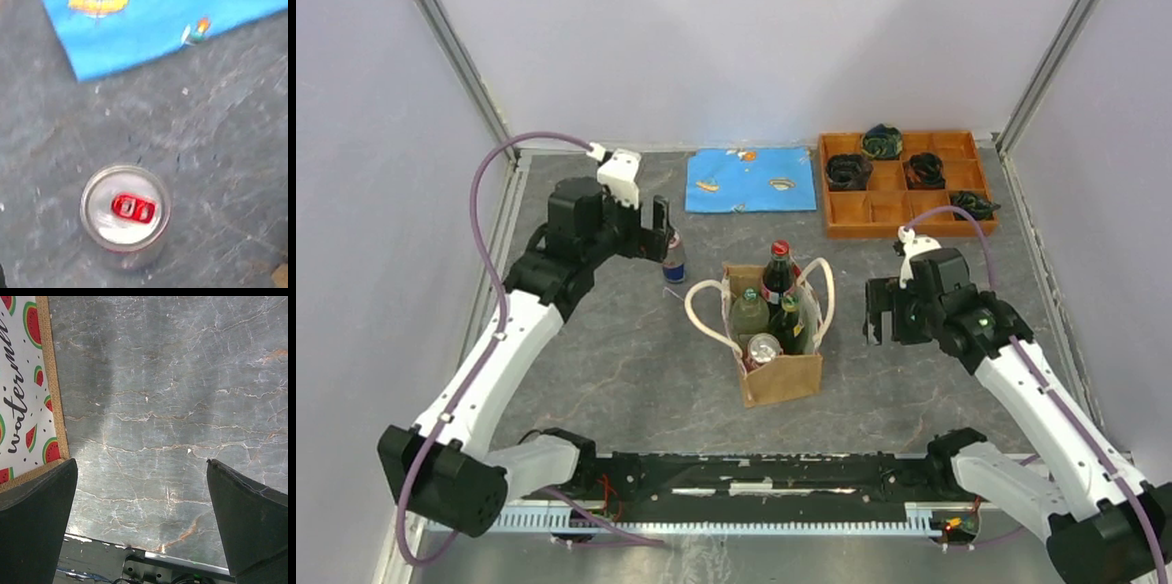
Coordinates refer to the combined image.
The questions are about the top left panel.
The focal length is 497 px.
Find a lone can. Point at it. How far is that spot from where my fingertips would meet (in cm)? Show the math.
Where the fingertips would meet: pixel (147, 271), depth ≈ 14.9 cm
Lone can: pixel (126, 208), depth ≈ 28.3 cm
Forward = object depth − fingertip depth = 28.3 − 14.9 = 13.4 cm
Right of the fingertips ≈ -1.4 cm
Down from the fingertips ≈ -1.8 cm
Straight-line distance = √(forward² + right² + down²) = √(13.4² + (-1.4)² + (-1.8)²) = 13.6 cm
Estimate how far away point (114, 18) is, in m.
0.455
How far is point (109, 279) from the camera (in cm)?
40.4
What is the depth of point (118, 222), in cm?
28.4
